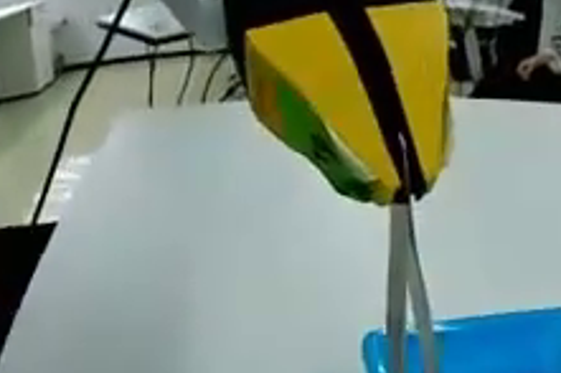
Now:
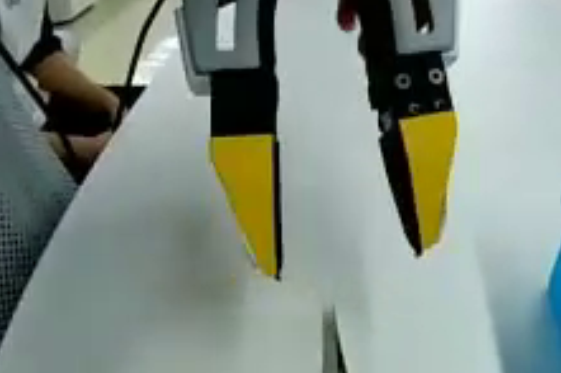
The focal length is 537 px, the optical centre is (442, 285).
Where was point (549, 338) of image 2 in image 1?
out of view
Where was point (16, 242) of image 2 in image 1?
out of view
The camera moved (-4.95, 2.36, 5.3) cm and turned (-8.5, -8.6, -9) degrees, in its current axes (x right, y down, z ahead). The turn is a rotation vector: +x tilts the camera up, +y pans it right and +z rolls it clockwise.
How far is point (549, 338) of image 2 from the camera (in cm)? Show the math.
In image 1: out of view, so can't triangulate
Depth by eye ≈ 21.8 cm
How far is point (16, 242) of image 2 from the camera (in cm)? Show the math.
In image 1: out of view, so can't triangulate
Depth by eye ≈ 21.2 cm
